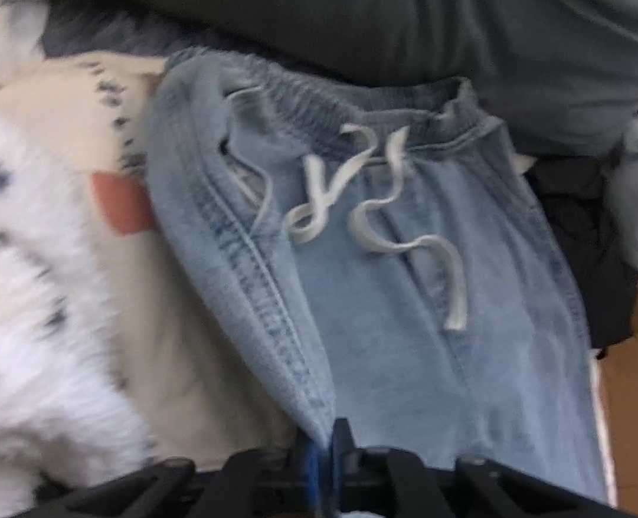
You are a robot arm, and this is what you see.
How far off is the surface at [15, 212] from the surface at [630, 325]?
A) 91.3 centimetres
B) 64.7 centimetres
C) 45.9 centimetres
B

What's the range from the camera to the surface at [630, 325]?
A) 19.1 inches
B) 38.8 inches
A

